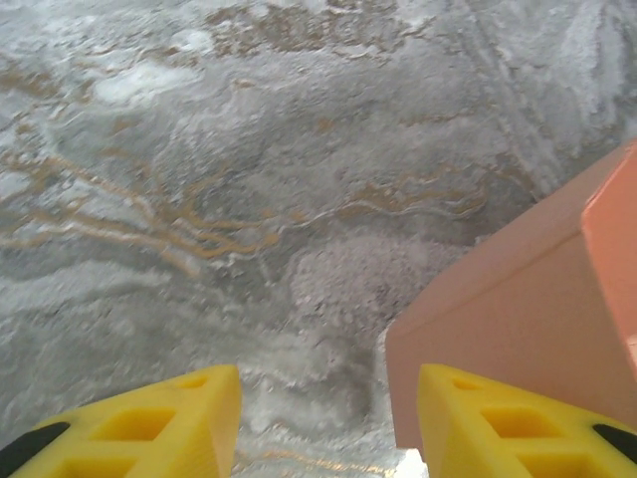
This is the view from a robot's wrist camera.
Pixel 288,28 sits 18.9 cm from the camera.
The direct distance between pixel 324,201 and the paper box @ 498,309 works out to 9.2 cm.
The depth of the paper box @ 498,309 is 9.5 cm.
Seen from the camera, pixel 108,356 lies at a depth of 12.2 cm.
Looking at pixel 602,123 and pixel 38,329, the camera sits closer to pixel 38,329.
